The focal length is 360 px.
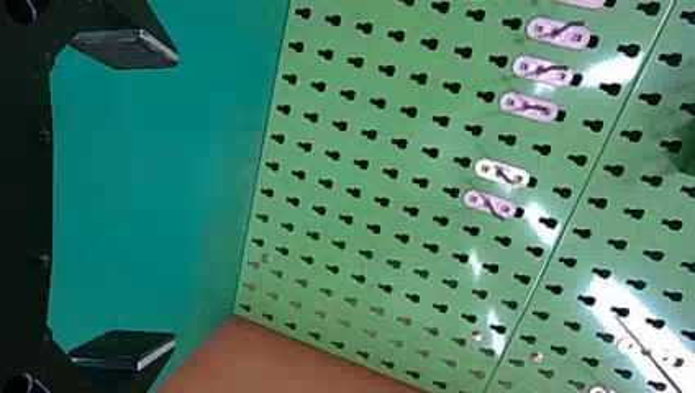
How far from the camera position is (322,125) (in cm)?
58.5

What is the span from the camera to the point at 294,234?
2.160 ft

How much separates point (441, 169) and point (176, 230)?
1.294ft

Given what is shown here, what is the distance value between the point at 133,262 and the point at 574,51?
62.0 centimetres

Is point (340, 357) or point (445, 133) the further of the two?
point (340, 357)

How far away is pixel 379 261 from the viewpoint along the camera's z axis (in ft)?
2.063

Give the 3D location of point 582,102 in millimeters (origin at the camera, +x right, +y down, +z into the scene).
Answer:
(321, -134, 483)

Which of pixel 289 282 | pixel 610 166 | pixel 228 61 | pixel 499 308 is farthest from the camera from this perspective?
pixel 289 282

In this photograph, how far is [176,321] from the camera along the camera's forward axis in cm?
54.4

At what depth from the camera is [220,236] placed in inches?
23.18

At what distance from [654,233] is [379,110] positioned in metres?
0.439

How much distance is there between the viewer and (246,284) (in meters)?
0.718

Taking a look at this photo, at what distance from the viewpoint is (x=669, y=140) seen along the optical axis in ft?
1.536

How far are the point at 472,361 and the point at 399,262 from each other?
0.226 meters

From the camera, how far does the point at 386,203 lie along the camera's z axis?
2.010 ft

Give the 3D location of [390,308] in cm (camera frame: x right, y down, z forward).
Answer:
(7.6, 20.0, 64.9)

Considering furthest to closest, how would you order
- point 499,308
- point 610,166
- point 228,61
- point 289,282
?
1. point 289,282
2. point 499,308
3. point 610,166
4. point 228,61

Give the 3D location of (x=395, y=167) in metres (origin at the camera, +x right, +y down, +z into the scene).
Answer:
(0.075, -0.052, 0.574)

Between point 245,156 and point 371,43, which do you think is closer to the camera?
point 371,43

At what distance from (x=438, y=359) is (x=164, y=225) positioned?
52.4 cm

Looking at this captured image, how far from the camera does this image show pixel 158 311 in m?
0.486

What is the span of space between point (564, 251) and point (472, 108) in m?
0.263

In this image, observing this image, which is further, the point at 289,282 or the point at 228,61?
the point at 289,282
